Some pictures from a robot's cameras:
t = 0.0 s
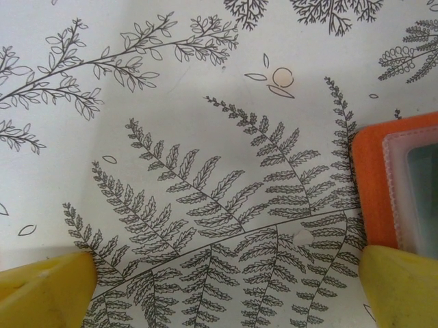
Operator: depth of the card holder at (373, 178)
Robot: Approx. 90 mm.
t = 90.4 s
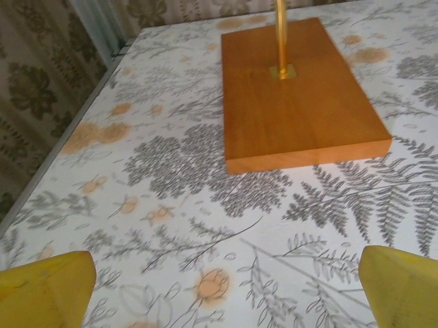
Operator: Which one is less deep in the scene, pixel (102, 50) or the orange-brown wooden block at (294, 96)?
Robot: The orange-brown wooden block at (294, 96).
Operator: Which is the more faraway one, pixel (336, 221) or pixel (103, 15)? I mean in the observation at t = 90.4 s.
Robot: Pixel (103, 15).
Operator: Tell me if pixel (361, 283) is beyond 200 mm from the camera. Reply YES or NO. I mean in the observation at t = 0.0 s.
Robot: NO.
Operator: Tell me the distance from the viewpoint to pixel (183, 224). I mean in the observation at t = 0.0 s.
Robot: Approx. 95 mm.
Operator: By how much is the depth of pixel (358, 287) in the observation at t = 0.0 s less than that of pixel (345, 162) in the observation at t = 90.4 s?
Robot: 105 mm.
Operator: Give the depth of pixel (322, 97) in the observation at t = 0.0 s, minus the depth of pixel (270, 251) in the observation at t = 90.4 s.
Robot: -74 mm.
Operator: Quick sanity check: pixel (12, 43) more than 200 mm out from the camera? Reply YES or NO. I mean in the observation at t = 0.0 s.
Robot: NO.
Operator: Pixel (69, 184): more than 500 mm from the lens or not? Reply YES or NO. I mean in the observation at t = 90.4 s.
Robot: NO.
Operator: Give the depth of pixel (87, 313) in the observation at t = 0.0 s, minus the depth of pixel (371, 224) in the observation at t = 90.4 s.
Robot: -73 mm.
